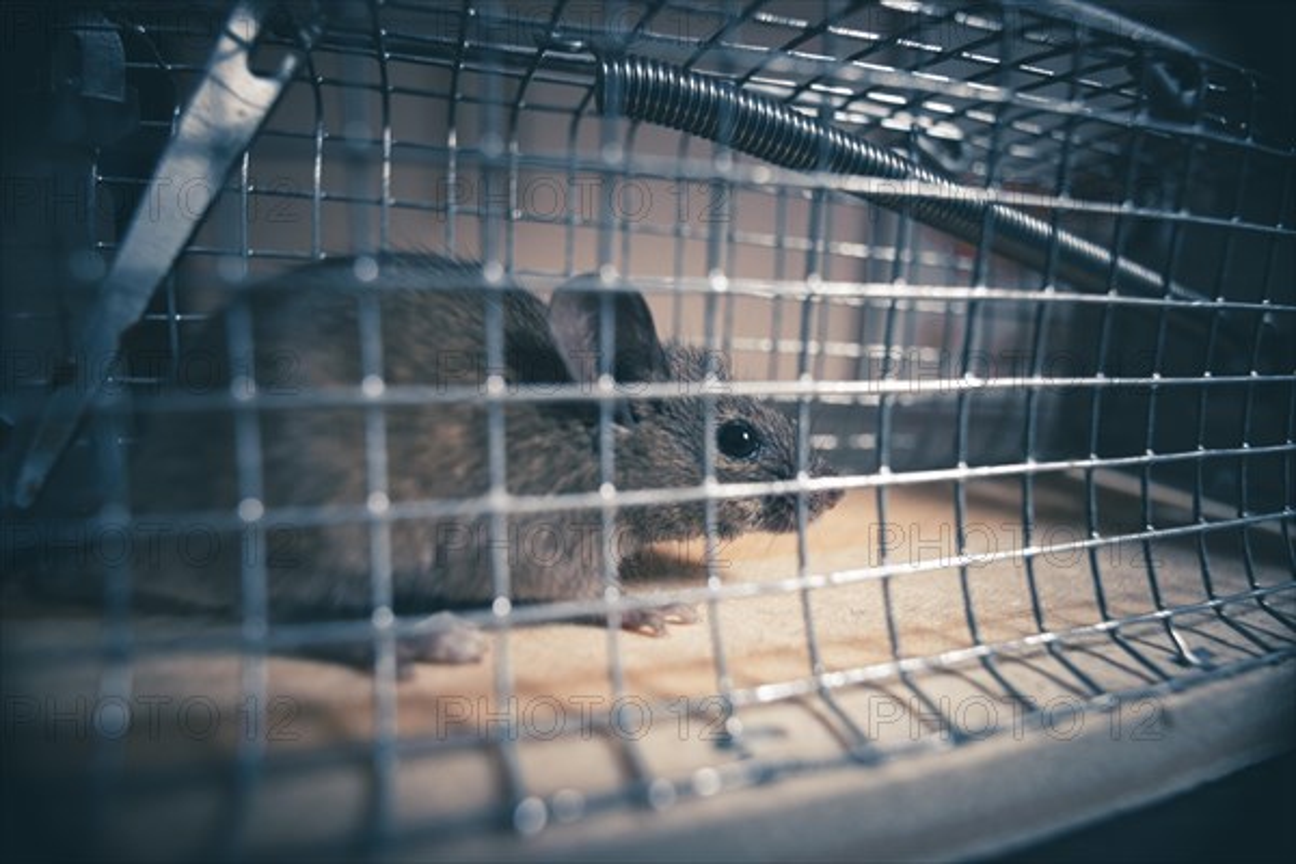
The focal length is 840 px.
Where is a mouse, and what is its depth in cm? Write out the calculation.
Location: (435, 448)
Edge pixels: (130, 467), (817, 454)
Apparent span = √((817 - 130)² + (467 - 454)²) = 687 px
Physical span ≈ 7.2 cm
Distance from the camera = focal length × physical span / apparent span = 840 × 7.2 / 687 = 8.8 cm
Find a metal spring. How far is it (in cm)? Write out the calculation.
Location: (862, 160)
Edge pixels: (599, 65), (1204, 299)
Apparent span = √((1204 - 599)² + (299 - 65)²) = 649 px
Physical span ≈ 8.2 cm
Distance from the camera = focal length × physical span / apparent span = 840 × 8.2 / 649 = 10.6 cm
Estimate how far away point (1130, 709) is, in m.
0.075
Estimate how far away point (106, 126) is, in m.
0.092
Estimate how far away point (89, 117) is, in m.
0.091
